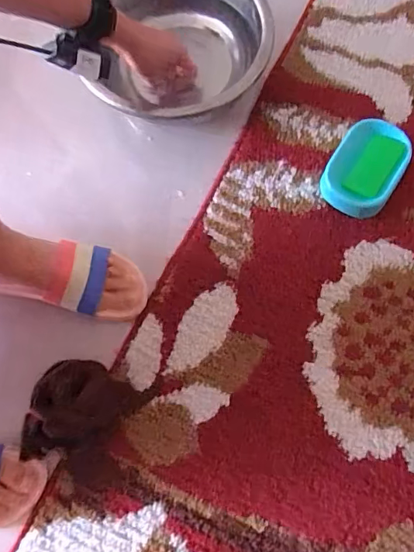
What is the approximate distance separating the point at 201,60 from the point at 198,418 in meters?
0.551

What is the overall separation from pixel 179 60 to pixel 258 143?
161mm

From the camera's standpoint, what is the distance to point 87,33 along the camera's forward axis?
1.791 feet

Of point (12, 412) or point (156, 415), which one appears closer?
point (156, 415)

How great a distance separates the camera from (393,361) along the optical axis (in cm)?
58.8

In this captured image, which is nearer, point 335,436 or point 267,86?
point 335,436

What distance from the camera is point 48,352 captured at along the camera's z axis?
0.699 m

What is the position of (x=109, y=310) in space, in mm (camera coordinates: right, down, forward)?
(-127, 47, 643)

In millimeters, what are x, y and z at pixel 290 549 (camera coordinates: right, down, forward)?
(105, 337, 550)

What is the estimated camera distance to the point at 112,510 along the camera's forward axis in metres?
0.591

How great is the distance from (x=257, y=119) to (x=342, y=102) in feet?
0.464

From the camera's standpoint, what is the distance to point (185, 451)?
59.7cm

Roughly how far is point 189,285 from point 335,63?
1.438 feet

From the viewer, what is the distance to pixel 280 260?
64.4 cm

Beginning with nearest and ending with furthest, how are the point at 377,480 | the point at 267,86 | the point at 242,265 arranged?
the point at 377,480 → the point at 242,265 → the point at 267,86

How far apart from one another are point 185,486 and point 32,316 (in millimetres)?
324

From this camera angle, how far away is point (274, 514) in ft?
1.844

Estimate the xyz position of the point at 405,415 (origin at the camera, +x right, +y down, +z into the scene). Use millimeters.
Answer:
(264, 187, 568)

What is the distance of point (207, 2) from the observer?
71.5 centimetres

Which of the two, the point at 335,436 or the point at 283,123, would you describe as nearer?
the point at 335,436

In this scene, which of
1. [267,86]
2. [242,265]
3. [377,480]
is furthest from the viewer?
[267,86]

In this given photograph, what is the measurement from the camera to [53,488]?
1.984 ft

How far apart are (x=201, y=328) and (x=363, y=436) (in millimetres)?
261
